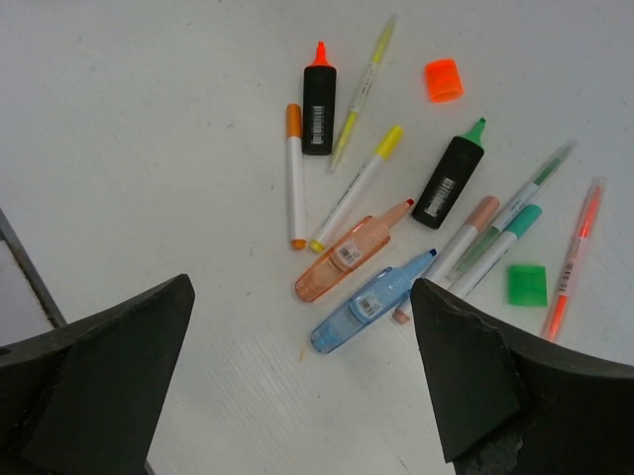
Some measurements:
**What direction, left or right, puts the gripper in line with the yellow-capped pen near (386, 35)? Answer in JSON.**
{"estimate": "right"}

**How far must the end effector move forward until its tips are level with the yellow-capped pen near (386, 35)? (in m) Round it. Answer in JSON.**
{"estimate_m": 0.27}

